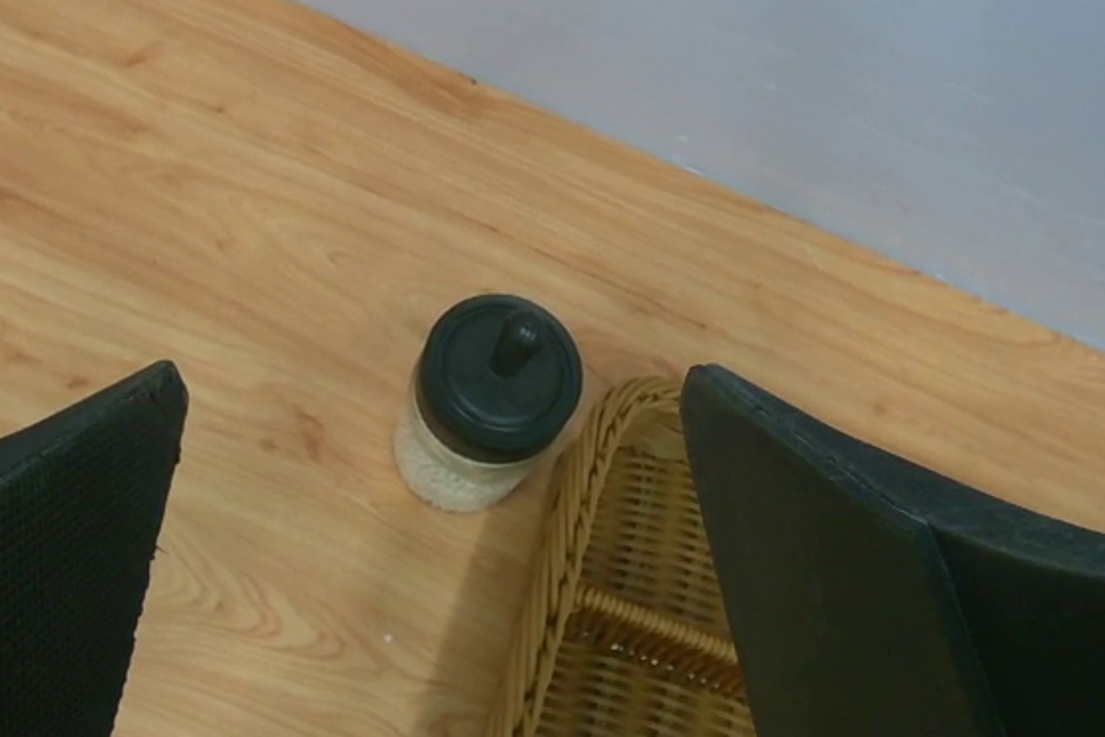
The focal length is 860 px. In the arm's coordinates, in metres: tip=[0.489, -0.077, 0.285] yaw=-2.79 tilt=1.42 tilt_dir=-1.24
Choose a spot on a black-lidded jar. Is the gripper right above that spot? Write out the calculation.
Black-lidded jar: at (496, 375)
Going straight down, the gripper lands at: (349, 620)
Error right in the picture ≈ 0.044 m
Error up in the picture ≈ 0.069 m
Picture right, in the arm's axes = (cos(yaw), sin(yaw)) = (cos(-2.79), sin(-2.79)) = (-0.939, -0.344)
Picture up, in the arm's axes = (-sin(yaw), cos(yaw)) = (0.344, -0.939)
Move = error right * picture right + error up * picture up = 0.044 * (-0.939, -0.344) + 0.069 * (0.344, -0.939) = (-0.018, -0.080) m
Goal = tip + move = (0.489, -0.077) + (-0.018, -0.080) = (0.471, -0.157) m
Distance to move = sqrt((-0.018)^2 + (-0.080)^2) = 0.082 m
Lined up (within 0.02 m)? 0.082 >= 0.02, so no
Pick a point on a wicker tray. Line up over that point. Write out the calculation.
Wicker tray: at (626, 668)
Going straight down, the gripper lands at: (349, 620)
Error right in the picture ≈ 0.122 m
Error up in the picture ≈ -0.016 m
Picture right, in the arm's axes = (cos(yaw), sin(yaw)) = (cos(-2.79), sin(-2.79)) = (-0.939, -0.344)
Picture up, in the arm's axes = (-sin(yaw), cos(yaw)) = (0.344, -0.939)
Move = error right * picture right + error up * picture up = 0.122 * (-0.939, -0.344) + (-0.016) * (0.344, -0.939) = (-0.120, -0.027) m
Goal = tip + move = (0.489, -0.077) + (-0.120, -0.027) = (0.369, -0.104) m
Distance to move = sqrt((-0.120)^2 + (-0.027)^2) = 0.123 m
Lined up before moving (within 0.02 m)? 0.123 >= 0.02, so no
